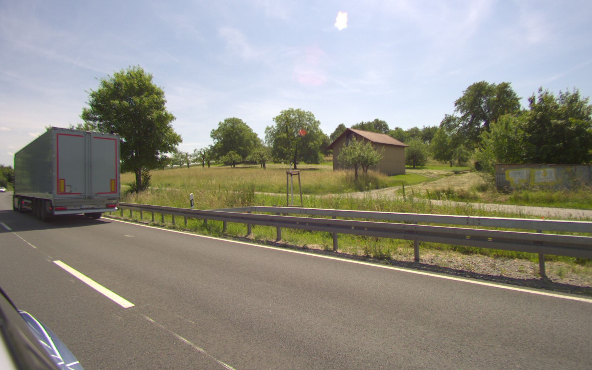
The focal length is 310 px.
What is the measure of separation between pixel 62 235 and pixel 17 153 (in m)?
14.9

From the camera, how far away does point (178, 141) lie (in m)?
26.6

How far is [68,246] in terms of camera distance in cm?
826

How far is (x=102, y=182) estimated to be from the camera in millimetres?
12405

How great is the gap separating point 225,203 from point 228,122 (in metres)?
64.9

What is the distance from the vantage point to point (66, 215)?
11.6 m

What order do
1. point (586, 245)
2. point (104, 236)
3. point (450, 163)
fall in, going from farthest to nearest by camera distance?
point (450, 163) > point (104, 236) > point (586, 245)

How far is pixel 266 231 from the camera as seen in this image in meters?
10.6

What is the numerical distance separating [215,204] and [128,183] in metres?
3.76

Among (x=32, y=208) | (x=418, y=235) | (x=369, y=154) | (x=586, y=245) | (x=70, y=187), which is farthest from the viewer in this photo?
(x=369, y=154)

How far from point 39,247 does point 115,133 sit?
235 inches

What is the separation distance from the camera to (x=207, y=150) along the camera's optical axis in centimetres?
7885

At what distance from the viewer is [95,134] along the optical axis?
481 inches

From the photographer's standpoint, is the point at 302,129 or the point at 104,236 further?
the point at 302,129

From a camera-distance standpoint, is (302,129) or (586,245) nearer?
(586,245)

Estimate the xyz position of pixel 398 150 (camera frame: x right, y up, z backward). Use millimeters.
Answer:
(16306, 5024, -46961)

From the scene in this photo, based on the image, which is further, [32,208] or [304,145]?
[304,145]

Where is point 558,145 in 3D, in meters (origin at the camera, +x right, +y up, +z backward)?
(13.87, 1.96, -15.95)

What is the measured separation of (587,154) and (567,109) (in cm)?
264

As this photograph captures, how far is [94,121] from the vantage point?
25.5 metres

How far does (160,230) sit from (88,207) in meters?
3.39

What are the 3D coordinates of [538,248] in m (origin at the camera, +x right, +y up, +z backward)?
(3.82, -0.97, -4.75)

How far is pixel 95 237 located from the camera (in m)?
9.94
